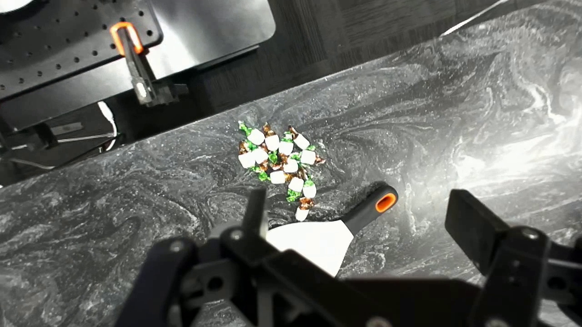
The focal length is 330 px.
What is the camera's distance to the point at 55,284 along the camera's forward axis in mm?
527

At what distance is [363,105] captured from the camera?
519 mm

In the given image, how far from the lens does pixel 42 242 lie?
511 mm

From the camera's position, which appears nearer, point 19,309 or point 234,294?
point 234,294

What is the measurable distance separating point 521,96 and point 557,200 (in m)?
0.215

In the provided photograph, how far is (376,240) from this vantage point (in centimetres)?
57.8

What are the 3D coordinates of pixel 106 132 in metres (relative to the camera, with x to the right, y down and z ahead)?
(-0.785, -0.134, 1.402)

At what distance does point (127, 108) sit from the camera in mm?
1392

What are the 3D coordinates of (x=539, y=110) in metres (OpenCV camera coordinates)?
(0.411, -0.091, 0.558)

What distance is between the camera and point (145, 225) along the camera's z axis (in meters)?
0.523

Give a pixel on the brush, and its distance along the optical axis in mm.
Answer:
(313,243), 539 mm

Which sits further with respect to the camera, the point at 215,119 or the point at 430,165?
the point at 430,165

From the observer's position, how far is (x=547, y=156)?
58.2 centimetres

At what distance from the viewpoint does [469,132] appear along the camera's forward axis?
55.2 centimetres

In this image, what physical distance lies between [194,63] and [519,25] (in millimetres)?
499

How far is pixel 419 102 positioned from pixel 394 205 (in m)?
0.174

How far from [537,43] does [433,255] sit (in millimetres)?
388

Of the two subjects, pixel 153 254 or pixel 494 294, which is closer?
pixel 494 294
